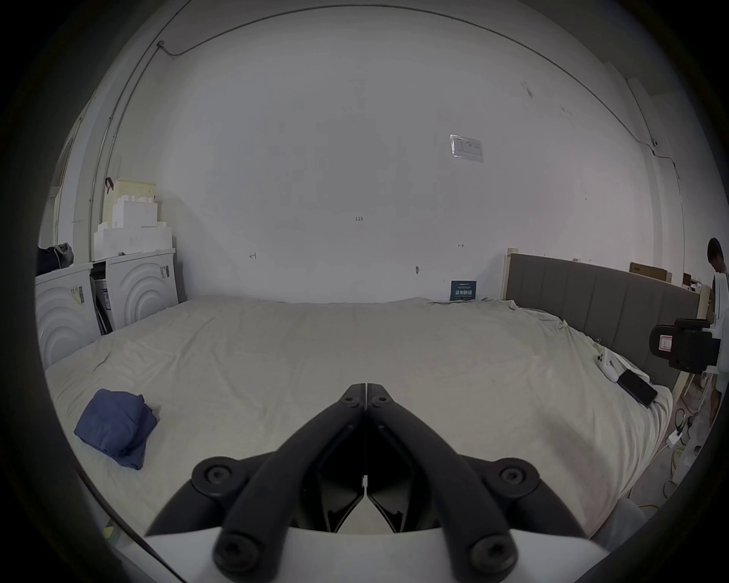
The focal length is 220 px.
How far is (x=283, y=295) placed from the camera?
1229 mm

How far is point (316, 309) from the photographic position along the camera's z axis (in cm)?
101.6

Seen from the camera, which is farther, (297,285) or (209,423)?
(297,285)

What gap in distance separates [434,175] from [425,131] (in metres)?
0.298

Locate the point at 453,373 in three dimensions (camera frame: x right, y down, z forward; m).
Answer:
(0.224, 0.207, 0.492)

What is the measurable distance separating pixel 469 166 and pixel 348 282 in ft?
3.412

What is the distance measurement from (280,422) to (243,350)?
0.326m

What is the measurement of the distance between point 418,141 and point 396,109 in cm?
25.9

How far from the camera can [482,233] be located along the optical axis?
1.174 metres

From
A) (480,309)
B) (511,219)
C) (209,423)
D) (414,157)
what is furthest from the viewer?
(511,219)

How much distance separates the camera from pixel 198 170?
1.025 metres

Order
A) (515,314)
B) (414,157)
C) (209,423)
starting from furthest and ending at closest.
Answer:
(414,157)
(515,314)
(209,423)

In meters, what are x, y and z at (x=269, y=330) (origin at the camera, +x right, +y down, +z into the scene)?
(-0.352, 0.140, 0.733)

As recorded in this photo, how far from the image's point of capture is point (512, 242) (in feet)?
3.891

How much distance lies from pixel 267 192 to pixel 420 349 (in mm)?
1163

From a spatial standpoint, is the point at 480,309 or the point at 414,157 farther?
the point at 414,157

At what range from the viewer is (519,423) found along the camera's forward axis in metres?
0.300

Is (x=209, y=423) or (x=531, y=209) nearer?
(x=209, y=423)

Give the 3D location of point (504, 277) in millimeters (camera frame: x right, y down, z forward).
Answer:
(872, -95, 1174)

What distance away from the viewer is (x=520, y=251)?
1200mm

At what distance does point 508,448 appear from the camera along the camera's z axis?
0.830 feet

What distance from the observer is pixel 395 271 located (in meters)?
1.213

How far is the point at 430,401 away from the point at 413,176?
113.8cm
